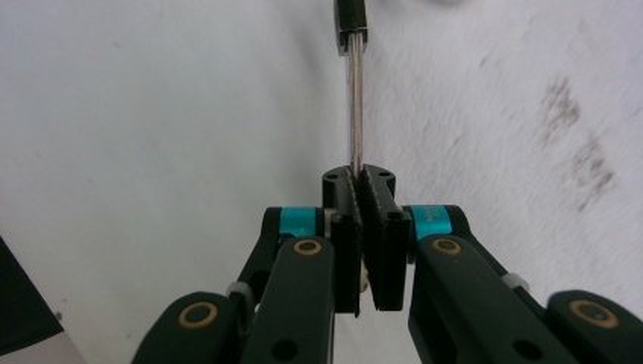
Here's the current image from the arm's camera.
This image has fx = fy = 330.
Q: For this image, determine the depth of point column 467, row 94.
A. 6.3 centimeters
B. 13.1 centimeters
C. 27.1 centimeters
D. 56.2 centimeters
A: B
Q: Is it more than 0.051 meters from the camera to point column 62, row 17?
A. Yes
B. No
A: A
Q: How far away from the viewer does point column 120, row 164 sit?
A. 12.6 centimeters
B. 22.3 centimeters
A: A
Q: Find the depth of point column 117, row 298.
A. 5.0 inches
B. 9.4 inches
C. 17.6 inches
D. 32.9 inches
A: A
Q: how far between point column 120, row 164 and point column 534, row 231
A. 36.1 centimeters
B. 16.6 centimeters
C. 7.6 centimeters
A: B
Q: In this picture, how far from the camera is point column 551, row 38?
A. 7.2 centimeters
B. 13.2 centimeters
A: B
